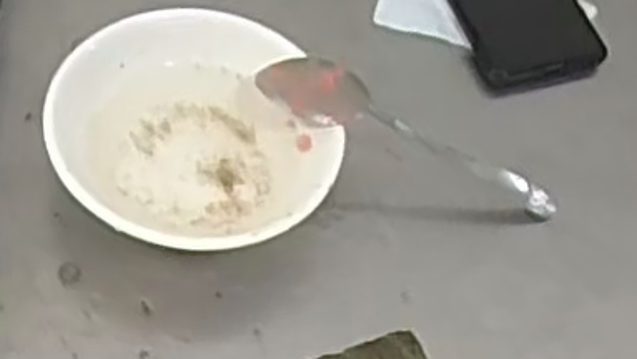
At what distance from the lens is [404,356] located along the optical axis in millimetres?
504

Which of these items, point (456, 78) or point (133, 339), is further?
point (456, 78)

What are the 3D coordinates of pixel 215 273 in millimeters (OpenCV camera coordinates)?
(-51, 47, 510)

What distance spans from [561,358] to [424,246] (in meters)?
0.087

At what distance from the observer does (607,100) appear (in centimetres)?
62.5

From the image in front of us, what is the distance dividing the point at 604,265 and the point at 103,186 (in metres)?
0.266

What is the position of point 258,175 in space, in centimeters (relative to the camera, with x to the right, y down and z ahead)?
(-3.1, -0.2, 53.6)

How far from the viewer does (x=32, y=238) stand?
509 millimetres

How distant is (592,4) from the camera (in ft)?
2.169

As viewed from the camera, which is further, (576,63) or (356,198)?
(576,63)

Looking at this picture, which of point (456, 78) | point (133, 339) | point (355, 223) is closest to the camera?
point (133, 339)

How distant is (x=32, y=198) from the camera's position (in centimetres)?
52.1

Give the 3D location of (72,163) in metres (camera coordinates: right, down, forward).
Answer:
(-0.121, -0.008, 0.499)

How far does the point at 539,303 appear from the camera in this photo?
54.2 cm

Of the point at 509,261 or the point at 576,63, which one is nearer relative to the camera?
the point at 509,261

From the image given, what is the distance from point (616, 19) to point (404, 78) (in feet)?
0.473

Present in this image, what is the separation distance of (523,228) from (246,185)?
5.95 inches

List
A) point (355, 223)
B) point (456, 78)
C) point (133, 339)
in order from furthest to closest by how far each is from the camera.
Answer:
point (456, 78)
point (355, 223)
point (133, 339)

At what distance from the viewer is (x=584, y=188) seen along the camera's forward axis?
23.21 inches

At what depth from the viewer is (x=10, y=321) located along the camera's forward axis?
0.479 meters

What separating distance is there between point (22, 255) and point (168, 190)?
0.265 ft

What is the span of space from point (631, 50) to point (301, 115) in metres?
0.233

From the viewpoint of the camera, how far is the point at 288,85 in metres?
0.525
